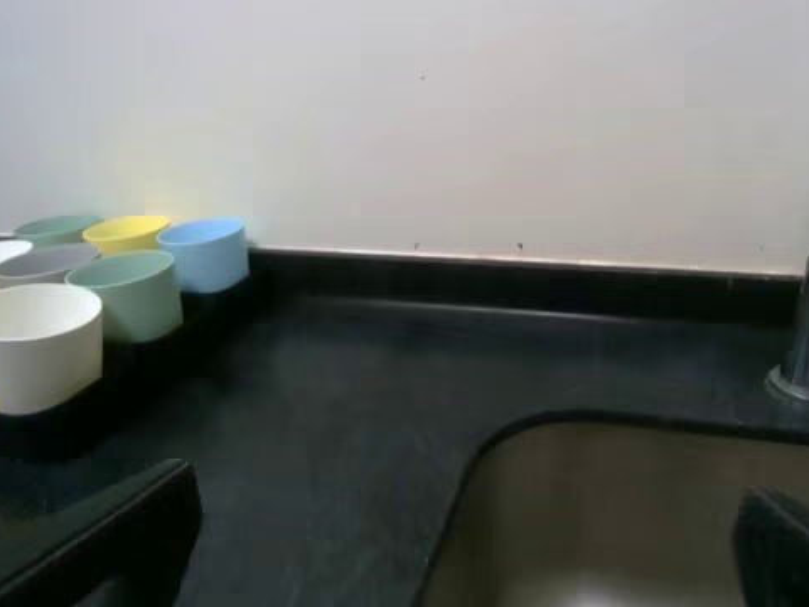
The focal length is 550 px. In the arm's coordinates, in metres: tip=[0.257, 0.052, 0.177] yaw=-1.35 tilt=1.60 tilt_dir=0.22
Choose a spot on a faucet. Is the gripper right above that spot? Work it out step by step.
Faucet: at (803, 380)
Going straight down, the gripper lands: below the image
Error right in the image ≈ 0.209 m
Error up in the image ≈ 0.234 m
Image right, in the arm's axes = (cos(yaw), sin(yaw)) = (cos(-1.35), sin(-1.35)) = (0.219, -0.976)
Image up, in the arm's axes = (-sin(yaw), cos(yaw)) = (0.976, 0.219)
Move = error right · image right + error up · image up = 0.209 · (0.219, -0.976) + 0.234 · (0.976, 0.219) = (0.274, -0.153) m
Target = tip + move = (0.257, 0.052) + (0.274, -0.153) = (0.531, -0.101) m
Length of the move = √(0.274² + (-0.153)²) = 0.314 m
Lined up (within 0.02 m)? 0.314 ≥ 0.02, so no
